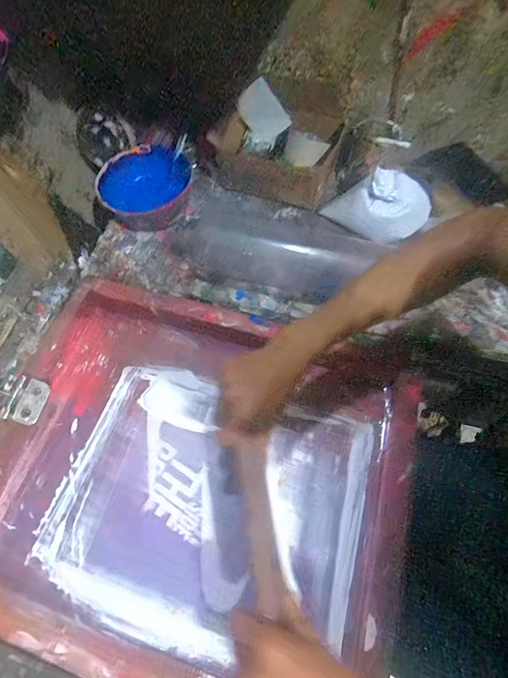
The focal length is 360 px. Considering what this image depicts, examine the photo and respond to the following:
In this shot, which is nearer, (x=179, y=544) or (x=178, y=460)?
(x=179, y=544)

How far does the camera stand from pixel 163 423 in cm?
52.0

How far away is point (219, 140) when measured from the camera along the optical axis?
25.28 inches

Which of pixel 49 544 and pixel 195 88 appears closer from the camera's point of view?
pixel 49 544

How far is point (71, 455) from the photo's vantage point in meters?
0.509

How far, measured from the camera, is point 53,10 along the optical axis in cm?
55.4

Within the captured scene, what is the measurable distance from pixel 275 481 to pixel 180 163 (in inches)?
23.14

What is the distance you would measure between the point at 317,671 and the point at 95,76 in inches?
34.34

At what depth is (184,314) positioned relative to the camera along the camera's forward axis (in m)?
0.565

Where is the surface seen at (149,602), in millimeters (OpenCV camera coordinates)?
(-124, 312, 427)

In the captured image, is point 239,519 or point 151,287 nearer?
point 239,519

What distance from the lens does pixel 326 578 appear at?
425mm

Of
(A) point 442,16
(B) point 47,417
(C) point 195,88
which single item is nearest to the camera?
(A) point 442,16

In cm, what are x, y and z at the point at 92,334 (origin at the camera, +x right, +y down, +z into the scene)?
(-25.6, -0.7, 57.3)

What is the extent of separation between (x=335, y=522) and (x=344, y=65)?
2.189 feet

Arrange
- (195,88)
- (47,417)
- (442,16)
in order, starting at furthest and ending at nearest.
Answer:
1. (195,88)
2. (47,417)
3. (442,16)

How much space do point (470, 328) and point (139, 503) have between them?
0.534 meters

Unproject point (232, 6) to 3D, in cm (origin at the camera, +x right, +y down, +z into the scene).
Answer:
(-3.2, -49.4, 53.5)

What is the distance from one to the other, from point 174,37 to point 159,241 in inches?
12.14

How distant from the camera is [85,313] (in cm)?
57.4

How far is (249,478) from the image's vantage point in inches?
19.08

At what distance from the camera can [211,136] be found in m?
0.644

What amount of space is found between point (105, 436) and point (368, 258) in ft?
1.557
